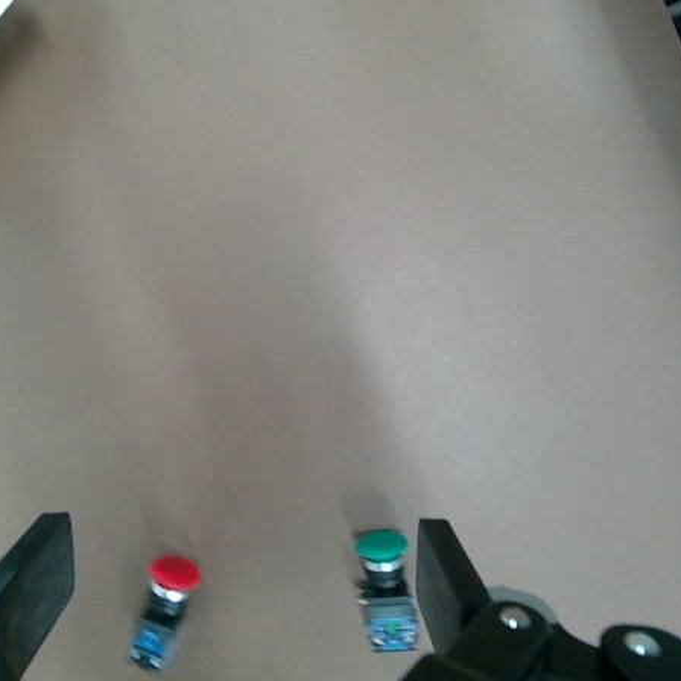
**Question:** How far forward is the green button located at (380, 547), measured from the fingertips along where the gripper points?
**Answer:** 247 millimetres

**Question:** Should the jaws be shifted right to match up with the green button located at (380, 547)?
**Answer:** Yes

